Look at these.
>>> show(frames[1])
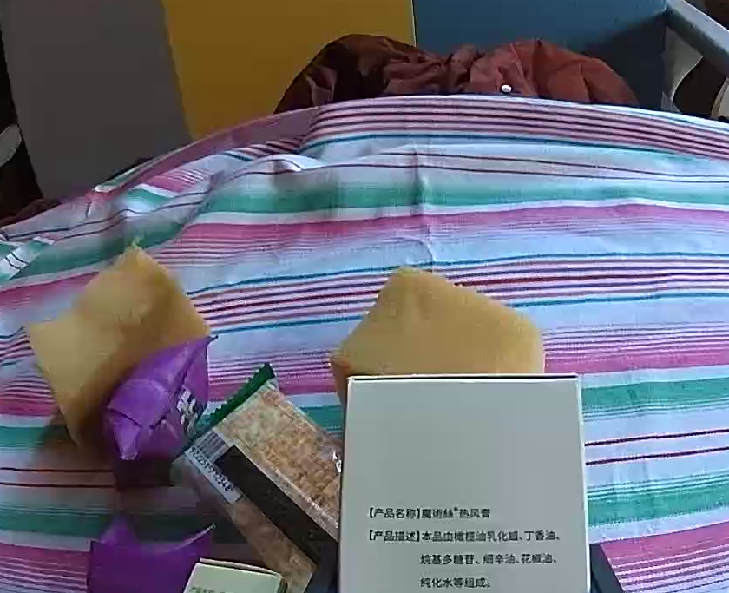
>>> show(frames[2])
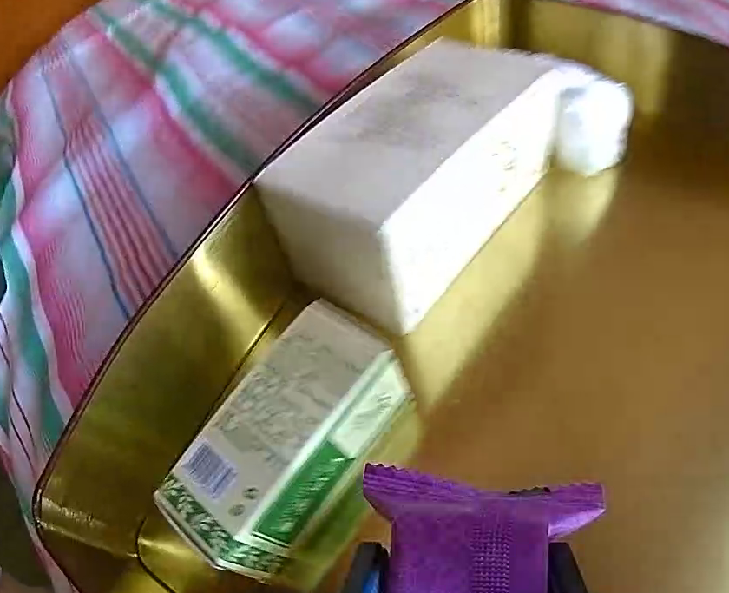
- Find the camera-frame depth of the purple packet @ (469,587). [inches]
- 3 in
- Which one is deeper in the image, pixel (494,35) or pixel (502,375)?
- pixel (494,35)
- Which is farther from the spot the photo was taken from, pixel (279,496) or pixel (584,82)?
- pixel (584,82)
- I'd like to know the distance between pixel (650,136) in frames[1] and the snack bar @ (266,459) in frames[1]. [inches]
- 12 in
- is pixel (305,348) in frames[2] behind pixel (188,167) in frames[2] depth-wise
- nope
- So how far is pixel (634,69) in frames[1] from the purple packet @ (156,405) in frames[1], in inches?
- 31 in
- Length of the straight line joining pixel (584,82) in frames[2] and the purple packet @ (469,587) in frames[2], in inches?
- 7 in
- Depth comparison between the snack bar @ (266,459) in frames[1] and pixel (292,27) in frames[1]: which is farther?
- pixel (292,27) in frames[1]
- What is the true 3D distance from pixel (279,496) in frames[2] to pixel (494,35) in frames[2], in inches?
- 9 in
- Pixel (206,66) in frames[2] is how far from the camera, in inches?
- 13 in
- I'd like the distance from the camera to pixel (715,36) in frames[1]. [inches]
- 21 in
